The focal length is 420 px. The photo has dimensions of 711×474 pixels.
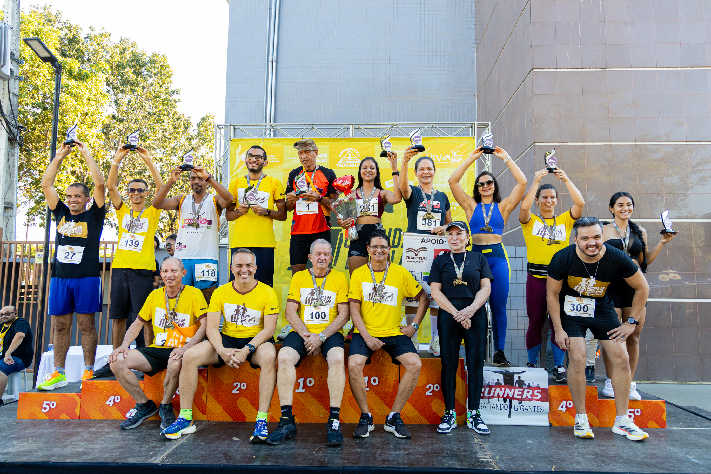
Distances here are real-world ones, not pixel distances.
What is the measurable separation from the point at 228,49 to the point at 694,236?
10358mm

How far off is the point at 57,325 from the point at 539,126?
22.2ft

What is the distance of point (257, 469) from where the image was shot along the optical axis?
8.83ft

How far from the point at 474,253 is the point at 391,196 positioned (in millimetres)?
1010

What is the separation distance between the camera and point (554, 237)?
4.20 metres

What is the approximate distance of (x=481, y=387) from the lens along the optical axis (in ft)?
11.3

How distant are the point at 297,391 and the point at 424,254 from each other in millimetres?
1751

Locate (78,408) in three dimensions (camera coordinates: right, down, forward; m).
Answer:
(-2.52, 1.57, 3.81)

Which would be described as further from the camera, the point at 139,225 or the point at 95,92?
the point at 95,92

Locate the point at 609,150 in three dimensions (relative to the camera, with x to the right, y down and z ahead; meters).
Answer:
(3.86, -1.32, 6.36)

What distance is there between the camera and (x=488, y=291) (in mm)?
3502

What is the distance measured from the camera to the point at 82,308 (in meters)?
4.05

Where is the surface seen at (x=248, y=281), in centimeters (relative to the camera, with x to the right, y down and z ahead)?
(-93, 39, 365)

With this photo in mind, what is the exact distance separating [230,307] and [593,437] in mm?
3128

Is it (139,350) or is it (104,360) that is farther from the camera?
(104,360)

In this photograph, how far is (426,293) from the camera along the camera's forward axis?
12.6 ft

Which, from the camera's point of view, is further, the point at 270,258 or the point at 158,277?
the point at 158,277

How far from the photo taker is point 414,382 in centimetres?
339

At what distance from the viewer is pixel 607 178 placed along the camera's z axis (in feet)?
20.7

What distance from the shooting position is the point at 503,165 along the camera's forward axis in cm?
778

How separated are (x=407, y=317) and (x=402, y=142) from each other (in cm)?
293

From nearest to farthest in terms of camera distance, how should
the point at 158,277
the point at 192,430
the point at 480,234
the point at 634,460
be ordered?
1. the point at 634,460
2. the point at 192,430
3. the point at 480,234
4. the point at 158,277

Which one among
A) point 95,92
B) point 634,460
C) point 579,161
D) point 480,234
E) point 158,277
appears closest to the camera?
point 634,460
